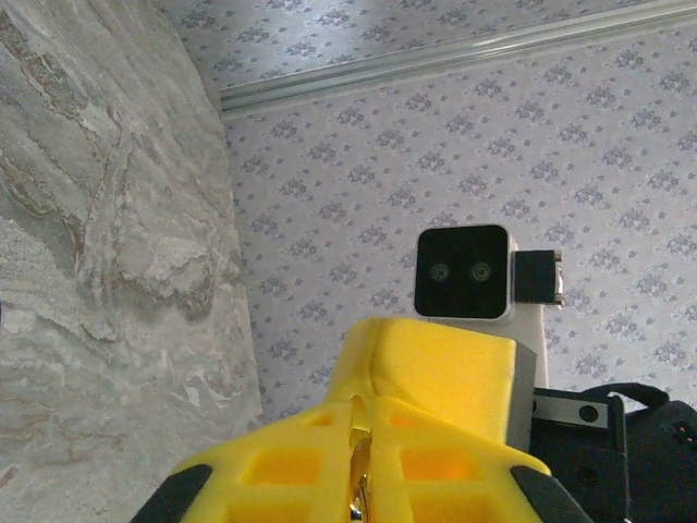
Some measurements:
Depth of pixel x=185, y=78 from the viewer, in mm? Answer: 617 millimetres
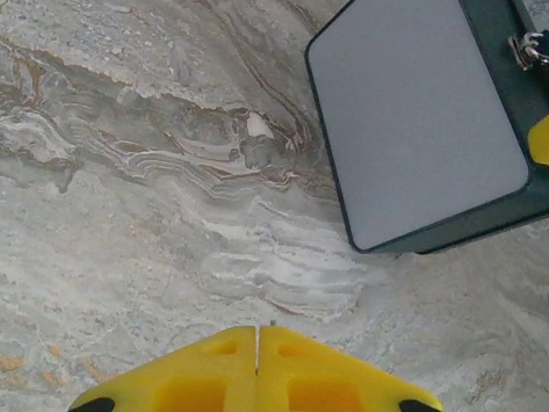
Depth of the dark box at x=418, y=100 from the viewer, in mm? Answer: 264 millimetres
